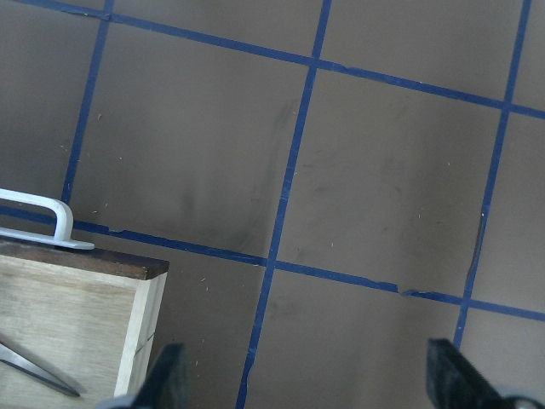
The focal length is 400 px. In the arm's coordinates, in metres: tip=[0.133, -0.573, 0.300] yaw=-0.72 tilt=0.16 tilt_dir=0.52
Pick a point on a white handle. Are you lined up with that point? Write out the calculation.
White handle: at (65, 219)
Spot straight below the gripper: (274, 267)
Gap right in the image ~ -0.166 m
Gap up in the image ~ 0.056 m
Image right, in the arm's axes = (cos(yaw), sin(yaw)) = (cos(-0.72), sin(-0.72)) = (0.752, -0.659)
Image up, in the arm's axes = (-sin(yaw), cos(yaw)) = (0.659, 0.752)
Move = gap right * image right + gap up * image up = -0.166 * (0.752, -0.659) + 0.056 * (0.659, 0.752) = (-0.088, 0.152) m
Target = tip + move = (0.133, -0.573) + (-0.088, 0.152) = (0.045, -0.421) m
Length of the move = sqrt((-0.088)**2 + 0.152**2) = 0.176 m
Lined up (within 0.02 m)? 0.176 >= 0.02, so no
